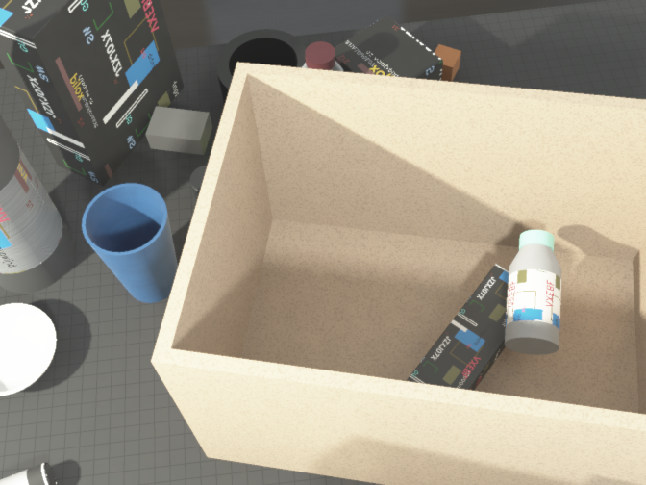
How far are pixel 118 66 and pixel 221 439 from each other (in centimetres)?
38.5

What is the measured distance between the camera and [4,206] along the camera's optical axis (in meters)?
0.677

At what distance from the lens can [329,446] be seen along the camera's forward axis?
1.998 feet

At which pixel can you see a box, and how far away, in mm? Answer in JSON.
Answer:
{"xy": [86, 73], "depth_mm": 749}

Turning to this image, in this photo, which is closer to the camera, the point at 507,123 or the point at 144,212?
the point at 507,123

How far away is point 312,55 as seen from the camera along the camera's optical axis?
787mm

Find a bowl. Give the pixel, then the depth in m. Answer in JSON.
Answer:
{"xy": [6, 349], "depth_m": 0.753}

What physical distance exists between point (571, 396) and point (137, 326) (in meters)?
0.408

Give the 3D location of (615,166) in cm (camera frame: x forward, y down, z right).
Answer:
(65.9, -6.3, 24.3)

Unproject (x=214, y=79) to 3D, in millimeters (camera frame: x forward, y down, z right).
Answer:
(924, -190, -126)

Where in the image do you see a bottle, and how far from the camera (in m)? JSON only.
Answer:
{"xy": [534, 296], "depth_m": 0.672}

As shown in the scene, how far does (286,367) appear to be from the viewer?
0.503 metres

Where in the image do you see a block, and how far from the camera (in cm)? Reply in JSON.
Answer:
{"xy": [449, 62], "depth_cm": 88.7}

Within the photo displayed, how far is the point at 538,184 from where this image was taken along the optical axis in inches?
27.40

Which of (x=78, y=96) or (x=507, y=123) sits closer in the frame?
(x=507, y=123)

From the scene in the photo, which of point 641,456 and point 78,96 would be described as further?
point 78,96

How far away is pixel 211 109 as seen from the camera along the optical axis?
901 mm

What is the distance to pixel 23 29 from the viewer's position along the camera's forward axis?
67.1 cm

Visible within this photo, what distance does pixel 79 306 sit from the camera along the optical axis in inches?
30.66

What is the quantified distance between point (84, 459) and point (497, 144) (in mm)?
451

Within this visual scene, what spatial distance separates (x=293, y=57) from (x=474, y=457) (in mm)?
502
